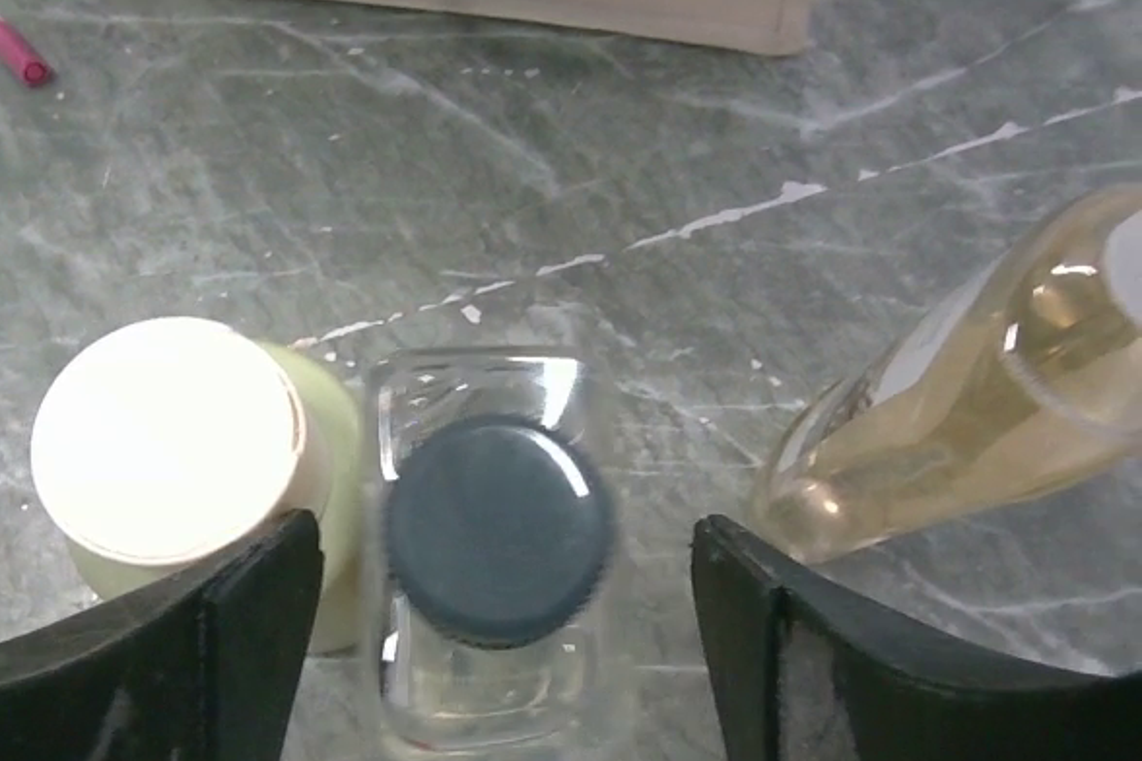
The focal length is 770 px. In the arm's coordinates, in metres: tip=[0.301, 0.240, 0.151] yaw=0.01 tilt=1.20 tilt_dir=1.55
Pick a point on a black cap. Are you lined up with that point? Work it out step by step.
Black cap: at (502, 523)
Spot straight below the gripper: (519, 521)
Offset right in the image ≈ -0.004 m
Offset up in the image ≈ -0.008 m
Image right, in the arm's axes = (cos(yaw), sin(yaw)) = (cos(0.01), sin(0.01)) = (1.000, 0.010)
Image up, in the arm's axes = (-sin(yaw), cos(yaw)) = (-0.010, 1.000)
Move = offset right × image right + offset up × image up = -0.004 × (1.000, 0.010) + (-0.008) × (-0.010, 1.000) = (-0.004, -0.008) m
Target = tip + move = (0.301, 0.240) + (-0.004, -0.008) = (0.297, 0.232) m
Distance to move = √((-0.004)² + (-0.008)²) = 0.009 m
Lined up (within 0.02 m)? 0.009 < 0.02, so yes
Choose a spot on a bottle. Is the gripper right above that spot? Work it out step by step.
Bottle: at (1007, 400)
Spot straight below the gripper: (519, 521)
Offset right in the image ≈ 0.107 m
Offset up in the image ≈ 0.029 m
Image right, in the arm's axes = (cos(yaw), sin(yaw)) = (cos(0.01), sin(0.01)) = (1.000, 0.010)
Image up, in the arm's axes = (-sin(yaw), cos(yaw)) = (-0.010, 1.000)
Move = offset right × image right + offset up × image up = 0.107 × (1.000, 0.010) + 0.029 × (-0.010, 1.000) = (0.107, 0.030) m
Target = tip + move = (0.301, 0.240) + (0.107, 0.030) = (0.408, 0.270) m
Distance to move = √(0.107² + 0.030²) = 0.111 m
Lined up (within 0.02 m)? 0.111 ≥ 0.02, so no
